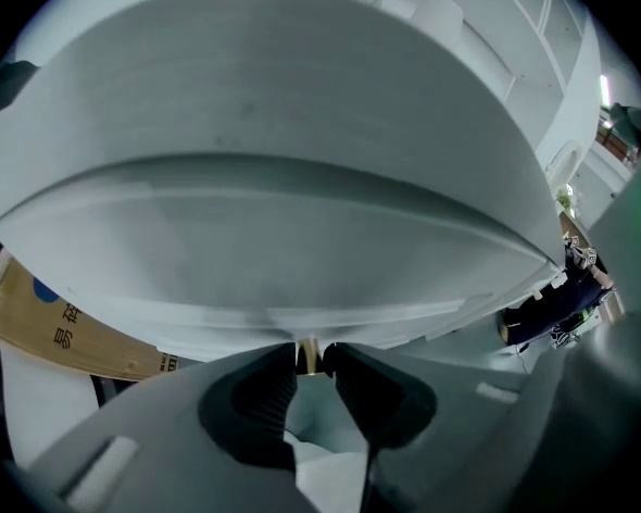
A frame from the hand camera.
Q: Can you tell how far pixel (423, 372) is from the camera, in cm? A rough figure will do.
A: 5 centimetres or so.
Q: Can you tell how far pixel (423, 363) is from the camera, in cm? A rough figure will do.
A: 6 centimetres or so.
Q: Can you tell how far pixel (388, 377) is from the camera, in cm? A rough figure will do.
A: 5 centimetres or so.
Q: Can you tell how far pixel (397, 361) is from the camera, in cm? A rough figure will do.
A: 6 centimetres or so.
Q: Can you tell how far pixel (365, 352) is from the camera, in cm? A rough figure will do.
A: 7 centimetres or so.
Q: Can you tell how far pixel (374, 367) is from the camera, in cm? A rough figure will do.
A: 6 centimetres or so.
